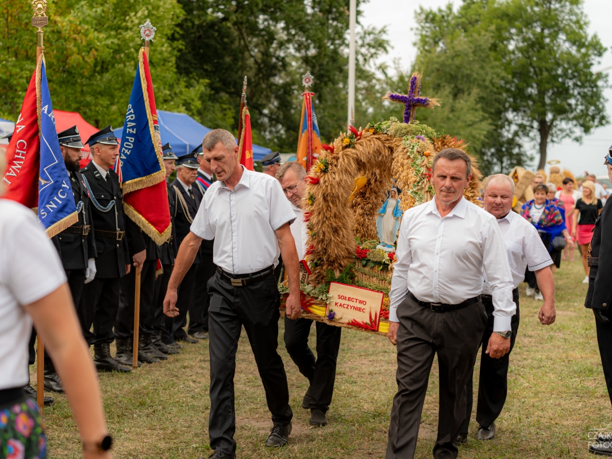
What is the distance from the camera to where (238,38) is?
90.7 feet

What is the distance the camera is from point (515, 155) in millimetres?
48936

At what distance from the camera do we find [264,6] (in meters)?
26.0

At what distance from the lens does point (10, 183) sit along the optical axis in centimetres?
606

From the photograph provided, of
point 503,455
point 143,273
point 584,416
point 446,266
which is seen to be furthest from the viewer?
point 143,273

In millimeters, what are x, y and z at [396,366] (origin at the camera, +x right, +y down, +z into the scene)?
(1081, 1646, 8045)

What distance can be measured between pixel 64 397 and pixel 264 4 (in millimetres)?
22031

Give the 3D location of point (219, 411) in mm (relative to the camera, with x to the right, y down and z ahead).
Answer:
(-613, 1292, 4779)

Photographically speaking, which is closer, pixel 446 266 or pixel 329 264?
pixel 446 266

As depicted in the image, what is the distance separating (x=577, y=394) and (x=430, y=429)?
196 centimetres

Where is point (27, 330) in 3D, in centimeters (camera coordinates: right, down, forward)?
(-82, 30, 198)

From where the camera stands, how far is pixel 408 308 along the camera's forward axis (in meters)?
4.44

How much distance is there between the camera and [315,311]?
573 cm

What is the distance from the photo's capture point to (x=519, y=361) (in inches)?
323

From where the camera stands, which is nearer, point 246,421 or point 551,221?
point 246,421

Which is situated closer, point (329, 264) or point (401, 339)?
point (401, 339)

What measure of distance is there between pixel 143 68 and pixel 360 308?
4056 mm

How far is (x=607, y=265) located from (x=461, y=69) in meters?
33.2

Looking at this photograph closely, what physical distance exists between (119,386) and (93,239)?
5.01 ft

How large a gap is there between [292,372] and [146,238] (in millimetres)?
2458

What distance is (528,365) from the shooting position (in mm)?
8025

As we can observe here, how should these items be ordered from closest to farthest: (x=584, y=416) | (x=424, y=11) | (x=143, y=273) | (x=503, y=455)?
1. (x=503, y=455)
2. (x=584, y=416)
3. (x=143, y=273)
4. (x=424, y=11)

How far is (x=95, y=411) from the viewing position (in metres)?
2.00
